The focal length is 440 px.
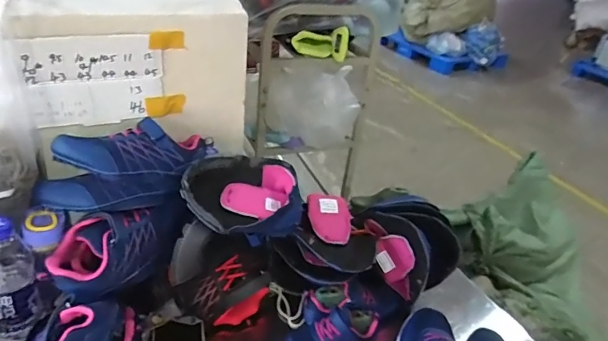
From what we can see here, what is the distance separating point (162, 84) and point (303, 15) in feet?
1.487

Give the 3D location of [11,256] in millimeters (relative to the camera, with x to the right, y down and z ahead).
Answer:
(-403, 119, 596)

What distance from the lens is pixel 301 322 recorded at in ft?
2.461

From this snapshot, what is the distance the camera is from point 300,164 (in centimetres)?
156.5

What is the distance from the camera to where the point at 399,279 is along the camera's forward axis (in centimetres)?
77.8

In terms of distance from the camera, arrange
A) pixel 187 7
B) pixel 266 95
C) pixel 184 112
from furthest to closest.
1. pixel 266 95
2. pixel 184 112
3. pixel 187 7

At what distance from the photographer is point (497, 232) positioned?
4.662ft

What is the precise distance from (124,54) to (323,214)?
0.402m

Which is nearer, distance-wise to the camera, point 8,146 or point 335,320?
point 8,146

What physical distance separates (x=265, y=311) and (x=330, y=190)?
5.993 ft

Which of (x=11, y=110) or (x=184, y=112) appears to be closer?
(x=11, y=110)

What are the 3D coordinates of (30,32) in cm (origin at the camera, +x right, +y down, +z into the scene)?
(-35.7, -18.0, 56.2)

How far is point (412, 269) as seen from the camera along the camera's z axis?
74.6cm

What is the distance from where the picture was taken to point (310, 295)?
2.360 ft

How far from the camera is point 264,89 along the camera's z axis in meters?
1.019

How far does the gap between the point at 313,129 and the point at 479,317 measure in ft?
1.786

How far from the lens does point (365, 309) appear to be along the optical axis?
72.0cm

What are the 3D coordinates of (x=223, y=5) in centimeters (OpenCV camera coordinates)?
(-12.5, -25.6, 67.1)

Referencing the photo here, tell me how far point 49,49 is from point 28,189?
194 millimetres

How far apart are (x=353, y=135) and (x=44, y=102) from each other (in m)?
0.788

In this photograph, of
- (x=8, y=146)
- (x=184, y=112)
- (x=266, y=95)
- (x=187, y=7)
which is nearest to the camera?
(x=8, y=146)

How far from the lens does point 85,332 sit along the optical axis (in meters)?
0.551

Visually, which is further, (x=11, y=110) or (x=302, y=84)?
(x=302, y=84)
